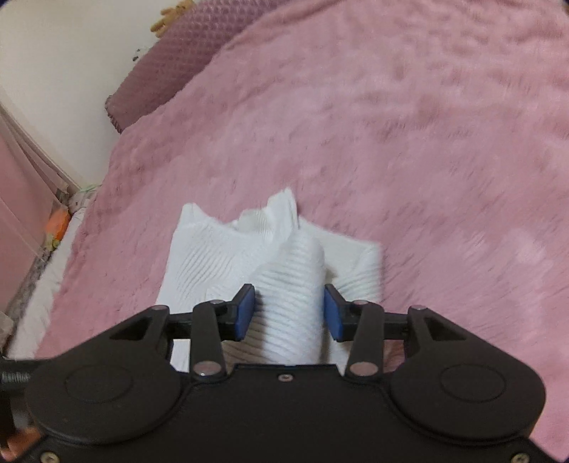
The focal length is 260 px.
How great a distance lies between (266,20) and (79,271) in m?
1.244

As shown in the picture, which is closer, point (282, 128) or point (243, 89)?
point (282, 128)

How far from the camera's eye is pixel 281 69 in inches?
25.33

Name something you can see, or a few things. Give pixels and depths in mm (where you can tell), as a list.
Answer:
- stuffed toy [170,13]
- purple quilted pillow [160,72]: 1140 mm
- garment [290,284]

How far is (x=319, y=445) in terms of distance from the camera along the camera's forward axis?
0.116ft

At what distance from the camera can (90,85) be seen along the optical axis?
123.5 cm

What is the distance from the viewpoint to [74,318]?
529mm

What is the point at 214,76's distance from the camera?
2.702 feet

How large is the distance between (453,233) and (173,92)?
1476mm

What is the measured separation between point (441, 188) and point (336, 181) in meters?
0.112

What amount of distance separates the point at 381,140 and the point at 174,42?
4.445ft

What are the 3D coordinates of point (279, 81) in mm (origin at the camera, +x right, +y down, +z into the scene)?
(-21, -399, 626)

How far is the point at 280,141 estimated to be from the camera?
15.97 inches

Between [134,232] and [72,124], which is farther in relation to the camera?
[72,124]

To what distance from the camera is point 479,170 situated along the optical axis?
0.163 meters

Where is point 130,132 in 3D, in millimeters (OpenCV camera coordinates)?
(-811, -506, 1118)

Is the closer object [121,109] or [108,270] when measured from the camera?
[108,270]

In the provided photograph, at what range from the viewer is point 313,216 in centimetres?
25.0
